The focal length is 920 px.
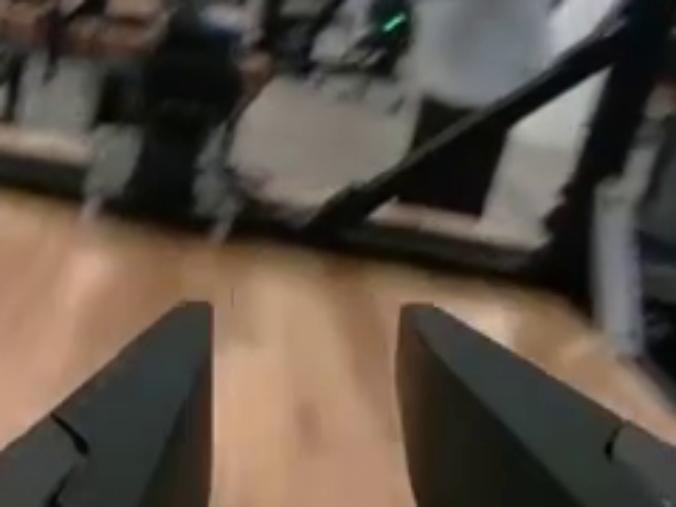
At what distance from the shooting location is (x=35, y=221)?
2.303ft

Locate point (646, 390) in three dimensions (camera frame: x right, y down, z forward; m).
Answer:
(0.218, 0.097, 0.690)

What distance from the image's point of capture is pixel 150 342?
0.302 ft

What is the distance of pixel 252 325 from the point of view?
627 mm

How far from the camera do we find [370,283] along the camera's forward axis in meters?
0.762

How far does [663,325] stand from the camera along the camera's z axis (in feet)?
2.773

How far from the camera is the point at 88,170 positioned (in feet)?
2.612

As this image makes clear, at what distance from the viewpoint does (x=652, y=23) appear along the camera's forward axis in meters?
0.767

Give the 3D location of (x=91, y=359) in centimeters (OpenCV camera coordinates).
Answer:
(-14.4, 6.1, 52.2)

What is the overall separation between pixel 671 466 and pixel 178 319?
5.1 centimetres

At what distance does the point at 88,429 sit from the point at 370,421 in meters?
0.476

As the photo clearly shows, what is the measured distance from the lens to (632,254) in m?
0.795

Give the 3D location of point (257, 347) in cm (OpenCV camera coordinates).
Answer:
(-5.4, 6.0, 59.6)

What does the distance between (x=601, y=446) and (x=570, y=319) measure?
74.3cm

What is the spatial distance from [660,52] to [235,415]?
0.493m

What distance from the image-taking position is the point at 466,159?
79.4cm

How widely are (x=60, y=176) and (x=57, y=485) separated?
753 millimetres
